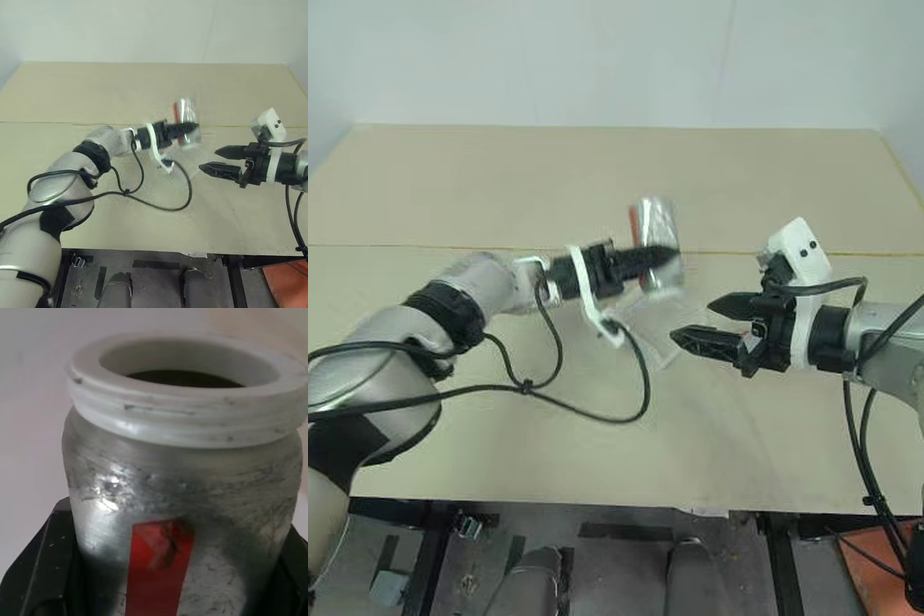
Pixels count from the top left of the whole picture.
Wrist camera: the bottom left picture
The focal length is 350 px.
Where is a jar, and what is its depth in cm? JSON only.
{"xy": [184, 506], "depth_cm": 5.5}
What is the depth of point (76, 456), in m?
0.060
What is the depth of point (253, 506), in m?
0.057
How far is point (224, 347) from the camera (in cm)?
6.6
